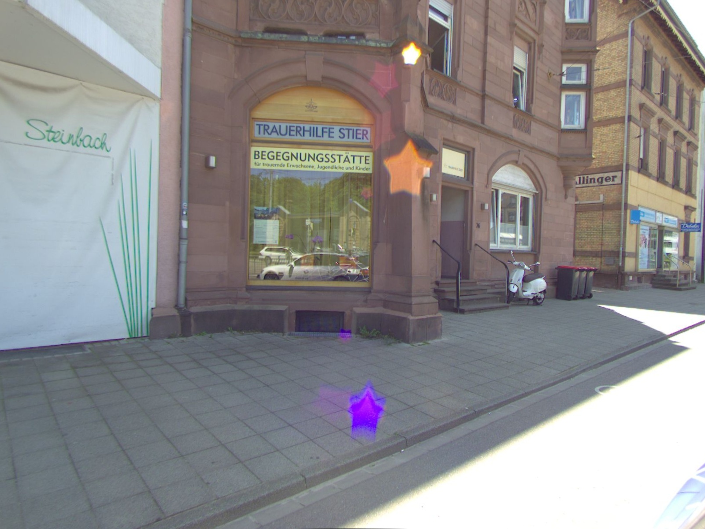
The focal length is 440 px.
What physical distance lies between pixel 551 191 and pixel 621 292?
22.7 feet

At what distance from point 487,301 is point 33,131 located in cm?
923

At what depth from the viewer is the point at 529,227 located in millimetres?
14013

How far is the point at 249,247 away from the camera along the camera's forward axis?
7663 mm

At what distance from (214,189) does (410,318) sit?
3.59 metres

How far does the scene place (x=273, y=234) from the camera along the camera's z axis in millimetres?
7410

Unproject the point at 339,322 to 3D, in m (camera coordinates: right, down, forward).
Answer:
(-0.21, 0.93, 7.30)

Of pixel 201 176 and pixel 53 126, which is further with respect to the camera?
pixel 201 176

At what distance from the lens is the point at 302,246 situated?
25.7 ft

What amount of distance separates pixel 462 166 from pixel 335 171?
15.4 feet

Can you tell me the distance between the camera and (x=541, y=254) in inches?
546

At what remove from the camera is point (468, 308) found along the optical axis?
9.60 metres

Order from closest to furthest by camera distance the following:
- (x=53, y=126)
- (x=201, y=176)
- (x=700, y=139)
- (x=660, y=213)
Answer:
(x=53, y=126), (x=201, y=176), (x=660, y=213), (x=700, y=139)

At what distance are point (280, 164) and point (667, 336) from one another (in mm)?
8003

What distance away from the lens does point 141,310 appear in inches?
242

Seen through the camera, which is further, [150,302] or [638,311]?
[638,311]

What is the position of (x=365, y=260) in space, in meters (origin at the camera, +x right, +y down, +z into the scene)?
(0.23, -0.07, 7.78)

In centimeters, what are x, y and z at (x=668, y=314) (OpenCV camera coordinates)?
(822, 124, 1141)

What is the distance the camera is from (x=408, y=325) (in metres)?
6.67

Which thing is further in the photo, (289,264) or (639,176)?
(639,176)

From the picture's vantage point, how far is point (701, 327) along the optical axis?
392 inches

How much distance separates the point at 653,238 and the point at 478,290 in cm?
1821

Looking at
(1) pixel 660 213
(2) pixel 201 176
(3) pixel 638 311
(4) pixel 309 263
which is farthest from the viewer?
(1) pixel 660 213
